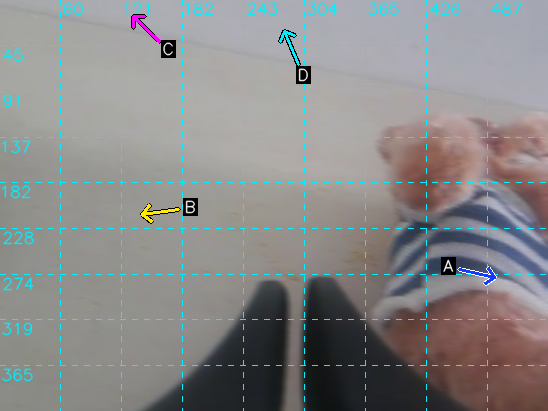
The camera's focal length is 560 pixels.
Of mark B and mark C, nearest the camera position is mark B.
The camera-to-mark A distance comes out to 0.27 m.
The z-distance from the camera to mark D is 0.64 m.
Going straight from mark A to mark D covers 0.45 m.
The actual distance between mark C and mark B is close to 0.32 m.
